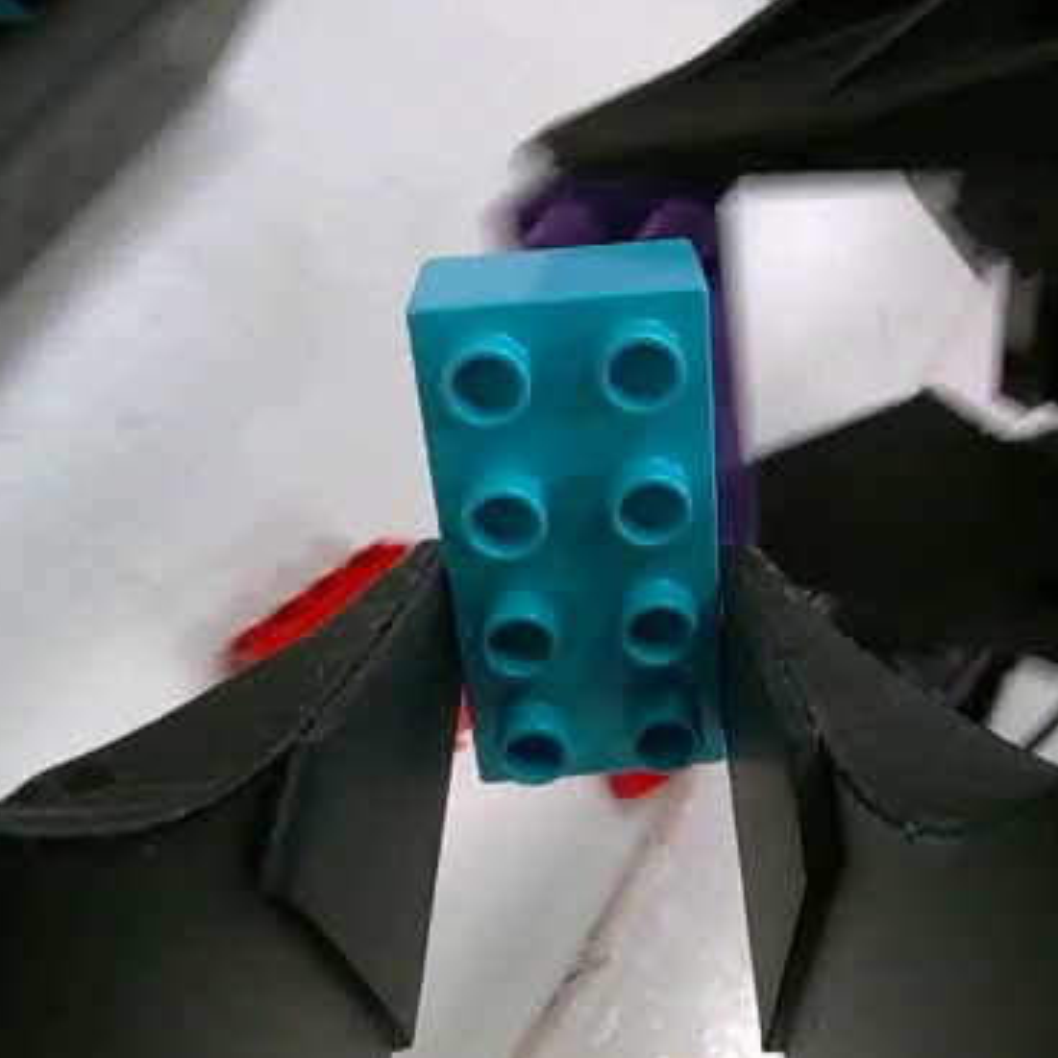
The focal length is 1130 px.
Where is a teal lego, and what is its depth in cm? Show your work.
Position in the image: (572, 500)
Edges: (553, 248), (597, 774)
Size in the image = √((597 − 553)² + (774 − 248)²) = 528 px
Actual size ≈ 6.6 cm
Depth = focal length × actual size ÷ size in the image = 1130 × 6.6 ÷ 528 = 14.1 cm
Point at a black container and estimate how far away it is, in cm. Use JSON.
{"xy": [21, 59], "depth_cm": 24.2}
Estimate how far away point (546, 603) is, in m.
0.134
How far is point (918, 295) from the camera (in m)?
0.640
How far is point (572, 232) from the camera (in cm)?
14.8
